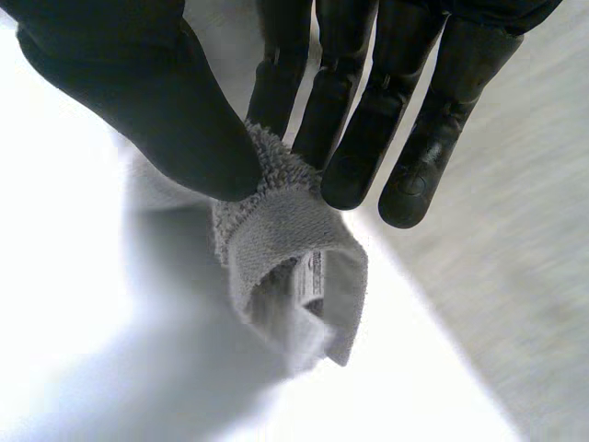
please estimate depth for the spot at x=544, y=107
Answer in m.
0.529
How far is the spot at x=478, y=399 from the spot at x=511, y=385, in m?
0.076
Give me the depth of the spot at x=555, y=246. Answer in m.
0.524
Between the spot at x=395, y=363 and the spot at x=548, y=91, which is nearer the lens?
spot at x=395, y=363
